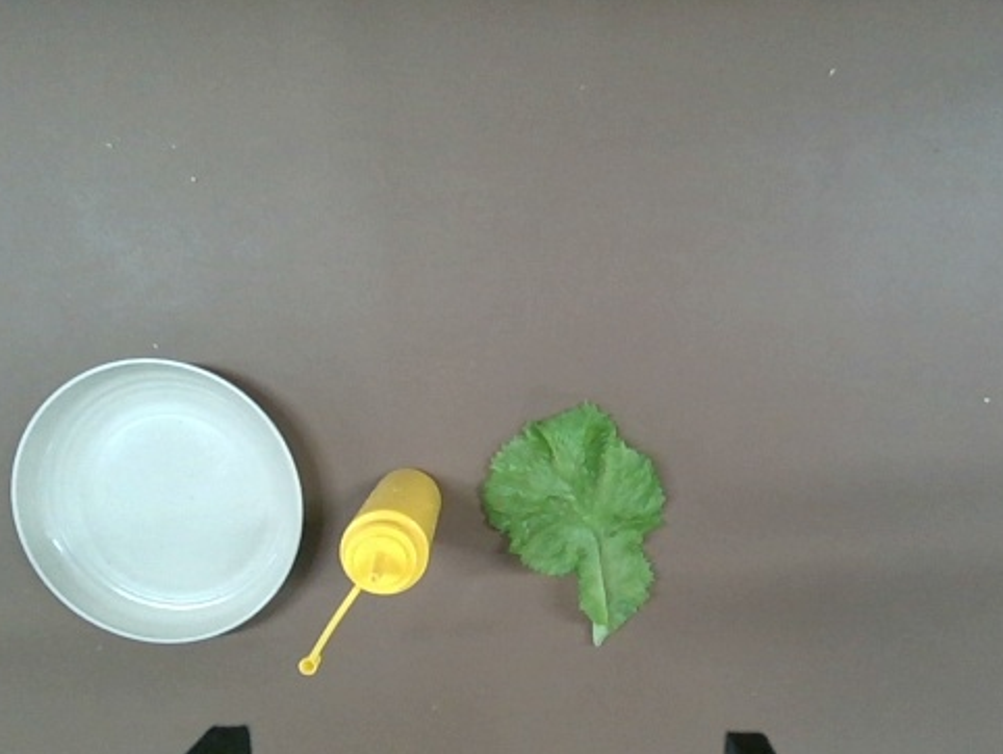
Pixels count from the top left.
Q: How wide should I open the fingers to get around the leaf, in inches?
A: 5.5 inches.
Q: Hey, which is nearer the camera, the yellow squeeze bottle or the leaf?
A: The yellow squeeze bottle.
